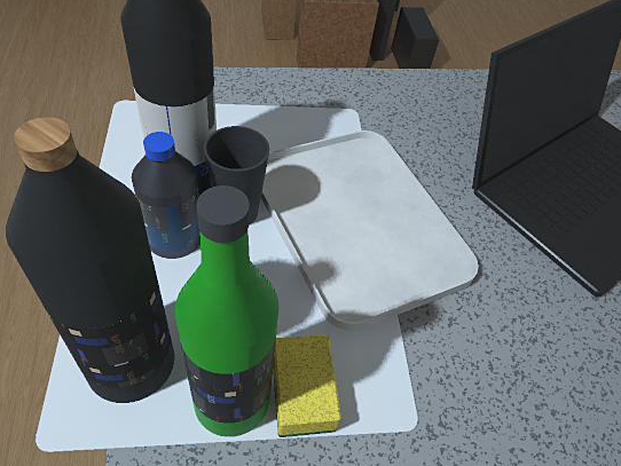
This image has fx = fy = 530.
Of the bottle at column 167, row 197 and the laptop at column 573, row 153, which sits deeper in the scene? -> the laptop
How far back from the lens is the spot at pixel column 446, row 396, in centimetres? -> 56.9 centimetres
Where along the depth axis is the spot at pixel column 136, row 189, counting from the camera, in centimetres? -> 56.1 centimetres
Estimate the distance between the camera and the spot at pixel column 47, row 249. I need it in centimetres. -> 34.3 centimetres
Which object lies further away from the lens, the spot at pixel column 40, row 33 or the spot at pixel column 223, row 338? -> the spot at pixel column 40, row 33
From the camera's point of view, which is nearer: the spot at pixel column 144, row 102 or the spot at pixel column 388, row 179? -> the spot at pixel column 144, row 102
